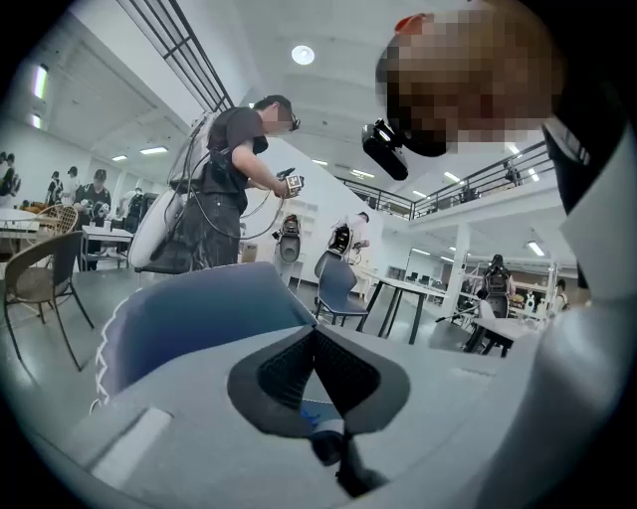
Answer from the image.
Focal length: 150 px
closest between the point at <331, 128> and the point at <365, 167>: The point at <331, 128>.
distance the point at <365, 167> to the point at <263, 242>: 6.35 m.
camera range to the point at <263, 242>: 3.24 m.
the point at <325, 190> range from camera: 3.41 m.
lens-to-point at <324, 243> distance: 3.37 m.
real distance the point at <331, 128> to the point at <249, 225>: 5.17 m.
